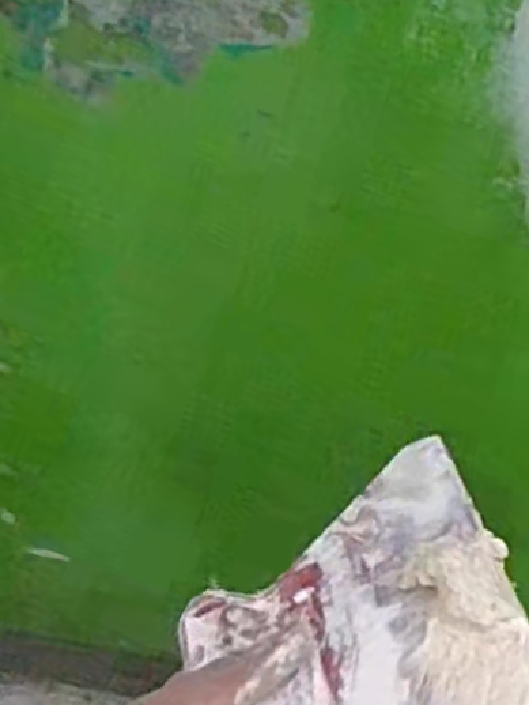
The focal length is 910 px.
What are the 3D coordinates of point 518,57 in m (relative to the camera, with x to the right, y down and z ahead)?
(0.102, -0.119, 0.353)

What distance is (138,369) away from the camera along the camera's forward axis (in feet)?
3.31

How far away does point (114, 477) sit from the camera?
3.381 feet

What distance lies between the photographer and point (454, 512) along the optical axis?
0.39 meters

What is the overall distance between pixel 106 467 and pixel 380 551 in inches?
26.82

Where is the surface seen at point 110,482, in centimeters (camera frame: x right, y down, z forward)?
(-16.4, 14.1, 102.5)

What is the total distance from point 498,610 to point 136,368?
71.4cm

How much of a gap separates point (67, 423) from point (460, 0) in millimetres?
753

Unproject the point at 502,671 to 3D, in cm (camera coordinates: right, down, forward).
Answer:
(8.7, 11.6, 32.7)

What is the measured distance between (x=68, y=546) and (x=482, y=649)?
29.41 inches

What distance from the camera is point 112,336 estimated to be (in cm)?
99.0

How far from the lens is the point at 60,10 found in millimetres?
402

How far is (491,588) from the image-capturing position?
340 mm

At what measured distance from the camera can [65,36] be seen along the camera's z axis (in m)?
0.41

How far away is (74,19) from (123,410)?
65.4 cm

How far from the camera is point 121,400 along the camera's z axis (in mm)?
1008

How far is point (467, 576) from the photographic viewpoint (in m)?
0.34
